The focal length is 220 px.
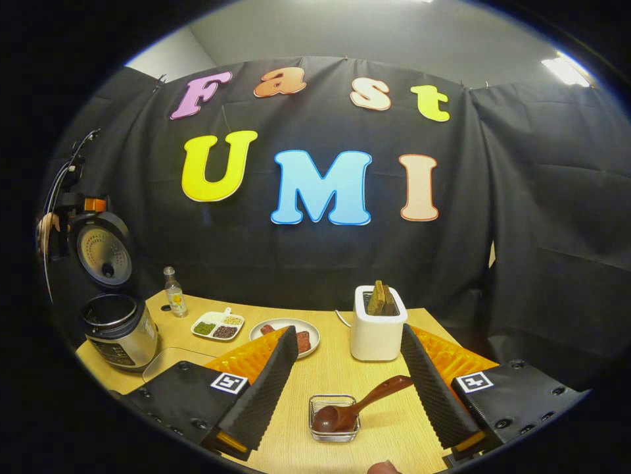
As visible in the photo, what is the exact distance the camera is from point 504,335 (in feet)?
1.558

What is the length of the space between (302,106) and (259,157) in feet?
1.036

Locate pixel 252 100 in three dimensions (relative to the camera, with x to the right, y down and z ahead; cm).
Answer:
(-32.4, -69.3, 72.9)

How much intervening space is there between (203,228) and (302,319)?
558mm

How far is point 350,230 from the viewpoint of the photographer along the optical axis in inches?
30.38

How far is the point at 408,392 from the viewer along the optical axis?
0.954ft

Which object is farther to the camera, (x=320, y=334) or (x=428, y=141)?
(x=428, y=141)

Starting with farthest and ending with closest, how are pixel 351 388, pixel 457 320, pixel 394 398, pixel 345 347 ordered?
pixel 457 320 > pixel 345 347 > pixel 351 388 > pixel 394 398

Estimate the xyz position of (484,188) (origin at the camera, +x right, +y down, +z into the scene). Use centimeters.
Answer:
(70.6, -24.6, 66.0)

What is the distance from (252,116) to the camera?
737 mm

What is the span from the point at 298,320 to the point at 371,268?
0.356 m

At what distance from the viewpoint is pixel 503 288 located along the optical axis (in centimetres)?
53.6

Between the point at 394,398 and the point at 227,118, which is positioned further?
the point at 227,118

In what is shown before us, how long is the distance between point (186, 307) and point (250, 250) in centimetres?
39.4

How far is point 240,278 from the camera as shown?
0.806 metres

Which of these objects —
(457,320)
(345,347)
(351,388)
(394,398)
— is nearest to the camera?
(394,398)

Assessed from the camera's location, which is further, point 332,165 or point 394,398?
point 332,165

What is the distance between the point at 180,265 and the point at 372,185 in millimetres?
906

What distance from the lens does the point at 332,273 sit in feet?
2.596

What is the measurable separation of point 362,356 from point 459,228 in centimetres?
68.6

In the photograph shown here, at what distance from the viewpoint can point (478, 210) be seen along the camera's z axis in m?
0.674

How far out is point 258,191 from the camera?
2.521 feet

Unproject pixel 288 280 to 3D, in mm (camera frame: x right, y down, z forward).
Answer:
(-107, 188, 802)
